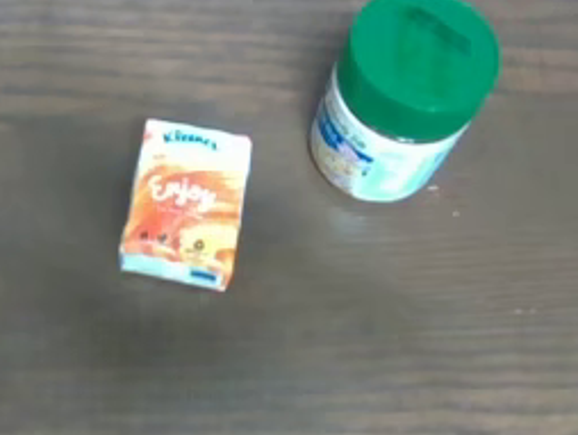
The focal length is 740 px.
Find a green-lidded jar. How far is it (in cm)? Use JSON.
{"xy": [415, 74], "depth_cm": 31.0}
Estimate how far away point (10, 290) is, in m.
0.351
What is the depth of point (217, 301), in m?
0.354
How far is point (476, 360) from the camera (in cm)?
35.1
